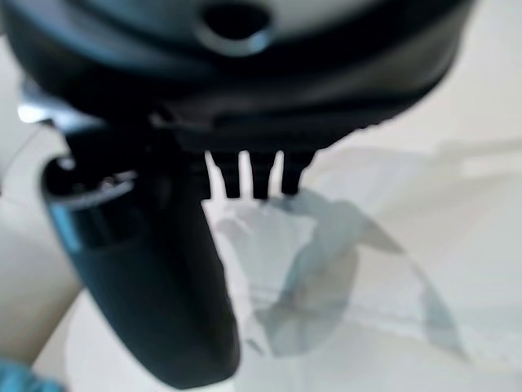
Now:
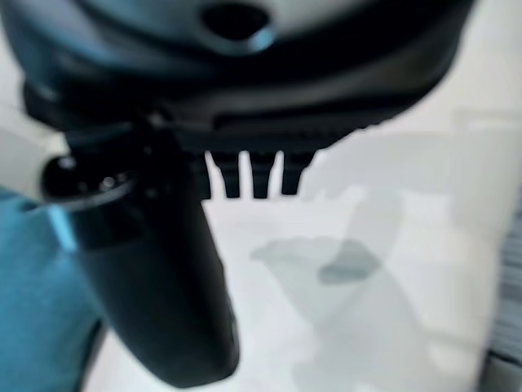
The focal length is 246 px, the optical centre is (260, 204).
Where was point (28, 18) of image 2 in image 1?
on the gripper
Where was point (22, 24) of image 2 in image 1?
on the gripper
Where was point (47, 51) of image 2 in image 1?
on the gripper
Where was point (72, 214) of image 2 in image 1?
on the gripper
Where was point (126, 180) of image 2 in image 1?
on the gripper
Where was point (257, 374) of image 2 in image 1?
out of view
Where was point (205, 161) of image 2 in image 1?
on the gripper
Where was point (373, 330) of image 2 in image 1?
out of view
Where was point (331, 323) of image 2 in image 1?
out of view
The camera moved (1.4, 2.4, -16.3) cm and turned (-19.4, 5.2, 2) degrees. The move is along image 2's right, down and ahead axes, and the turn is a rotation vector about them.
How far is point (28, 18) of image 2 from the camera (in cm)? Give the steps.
Same point in image 1: it moves with the camera, so can't triangulate
Depth by eye ≈ 3.7 cm
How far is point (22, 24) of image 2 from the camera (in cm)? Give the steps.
Same point in image 1: it moves with the camera, so can't triangulate
Depth by eye ≈ 3.8 cm
